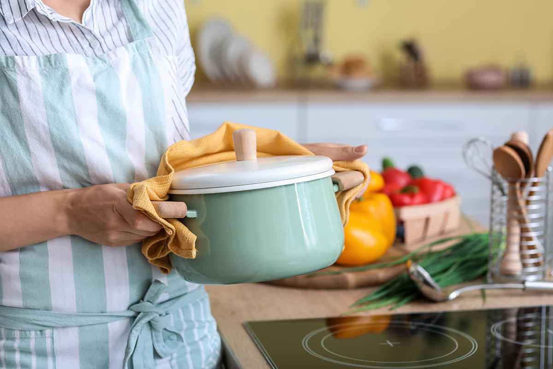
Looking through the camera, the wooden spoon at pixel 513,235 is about 1.7 metres away.
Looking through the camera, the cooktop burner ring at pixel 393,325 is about 1.6 metres away.
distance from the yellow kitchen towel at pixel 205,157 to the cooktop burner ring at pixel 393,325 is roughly 0.4 metres
